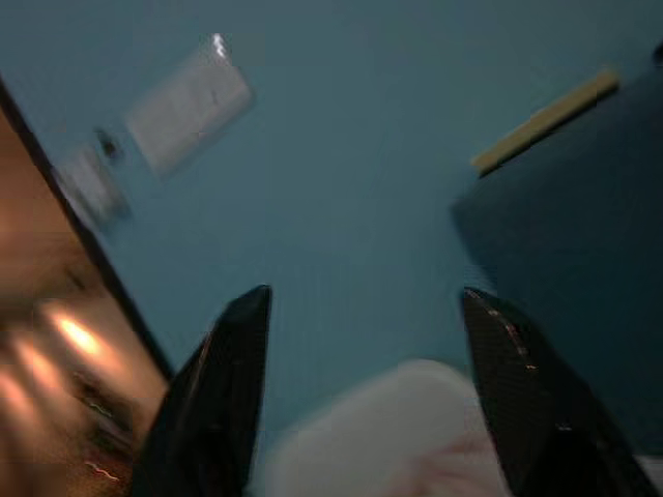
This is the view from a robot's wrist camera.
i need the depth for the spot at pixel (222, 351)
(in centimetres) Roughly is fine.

about 8 centimeters

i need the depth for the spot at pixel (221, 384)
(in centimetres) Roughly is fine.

about 7 centimeters

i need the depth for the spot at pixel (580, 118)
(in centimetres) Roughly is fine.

about 37 centimeters

